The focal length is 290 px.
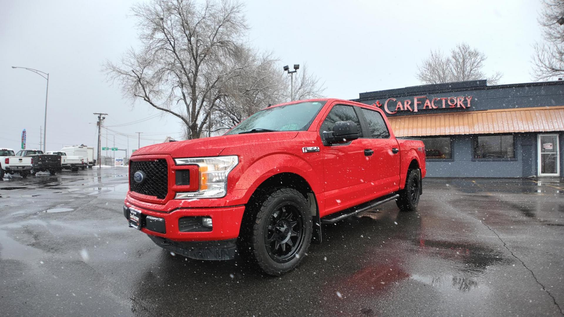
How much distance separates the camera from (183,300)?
97.3 inches

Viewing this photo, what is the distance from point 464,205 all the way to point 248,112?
18776 mm

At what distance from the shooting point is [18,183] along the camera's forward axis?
1409 centimetres

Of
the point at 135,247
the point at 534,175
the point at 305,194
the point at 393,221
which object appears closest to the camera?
the point at 305,194

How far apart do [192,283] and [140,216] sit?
820mm

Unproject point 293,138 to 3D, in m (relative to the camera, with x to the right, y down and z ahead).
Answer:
(0.13, -0.21, 3.07)

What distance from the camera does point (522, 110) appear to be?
15.2m

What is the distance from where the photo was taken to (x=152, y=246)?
155 inches

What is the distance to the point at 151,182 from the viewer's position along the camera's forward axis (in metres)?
2.83

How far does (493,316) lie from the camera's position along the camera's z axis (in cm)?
216

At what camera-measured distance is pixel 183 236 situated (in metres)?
2.46

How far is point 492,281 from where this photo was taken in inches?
107

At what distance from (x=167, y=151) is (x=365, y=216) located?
4.25 metres

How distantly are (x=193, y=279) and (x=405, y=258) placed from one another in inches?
93.9

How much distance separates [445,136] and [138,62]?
22.5 meters

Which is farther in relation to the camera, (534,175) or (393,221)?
(534,175)

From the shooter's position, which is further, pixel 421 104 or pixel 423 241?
pixel 421 104

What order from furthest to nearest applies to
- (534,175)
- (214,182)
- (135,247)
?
(534,175)
(135,247)
(214,182)

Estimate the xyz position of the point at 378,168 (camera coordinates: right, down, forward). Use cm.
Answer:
(150, 15, 448)

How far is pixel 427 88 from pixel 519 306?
16969 millimetres

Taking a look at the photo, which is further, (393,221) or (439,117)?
(439,117)

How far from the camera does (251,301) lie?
2.45m

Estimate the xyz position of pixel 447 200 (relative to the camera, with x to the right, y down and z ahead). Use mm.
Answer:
(4425, 1135, 7688)
